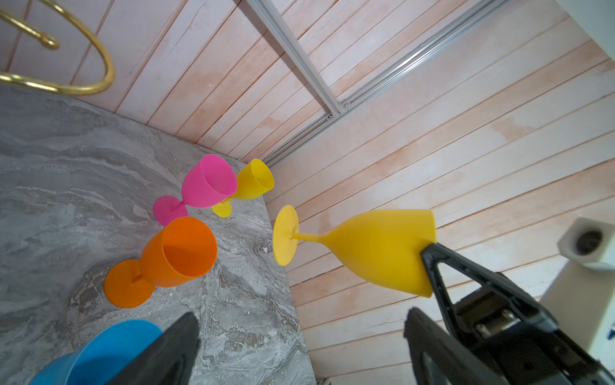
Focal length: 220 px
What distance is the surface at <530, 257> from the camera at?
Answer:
Around 50.9 centimetres.
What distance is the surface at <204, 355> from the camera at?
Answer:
Around 41.3 centimetres.
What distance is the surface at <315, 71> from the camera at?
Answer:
Around 55.6 centimetres.
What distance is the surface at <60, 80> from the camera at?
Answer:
Around 40.2 centimetres.
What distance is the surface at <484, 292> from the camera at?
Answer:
Around 18.1 centimetres.
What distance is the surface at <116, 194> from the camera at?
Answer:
Around 40.5 centimetres.
